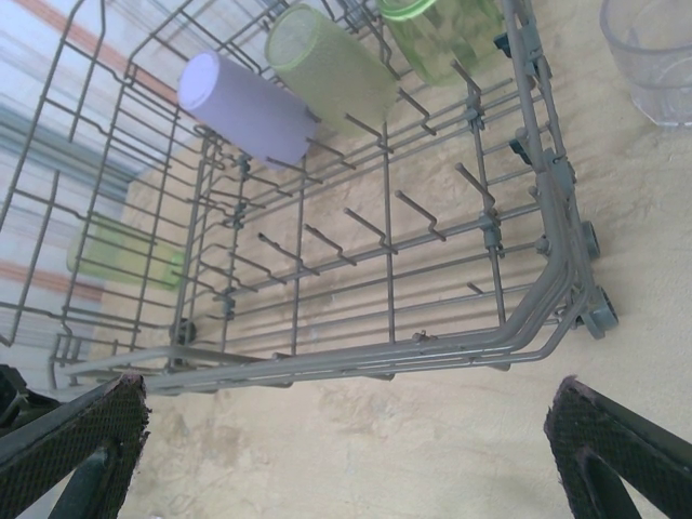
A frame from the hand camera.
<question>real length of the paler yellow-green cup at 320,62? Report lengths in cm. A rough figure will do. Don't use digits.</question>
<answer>thirteen centimetres</answer>
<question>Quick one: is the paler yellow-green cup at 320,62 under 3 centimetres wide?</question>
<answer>no</answer>
